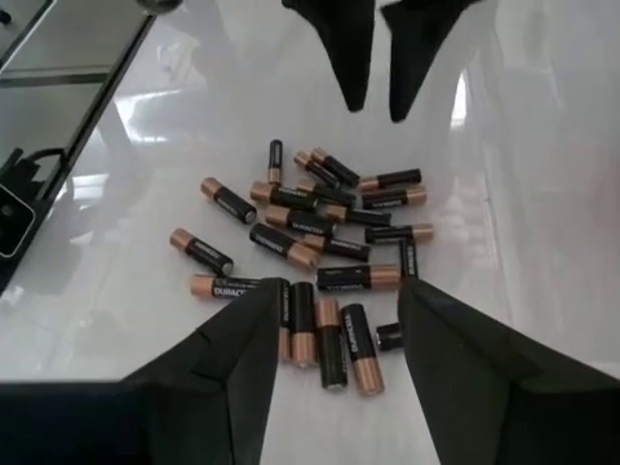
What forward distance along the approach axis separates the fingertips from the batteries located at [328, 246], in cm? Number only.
15.1

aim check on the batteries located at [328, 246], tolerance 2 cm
no

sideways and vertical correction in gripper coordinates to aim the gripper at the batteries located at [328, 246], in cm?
right by 0.8, then down by 4.8

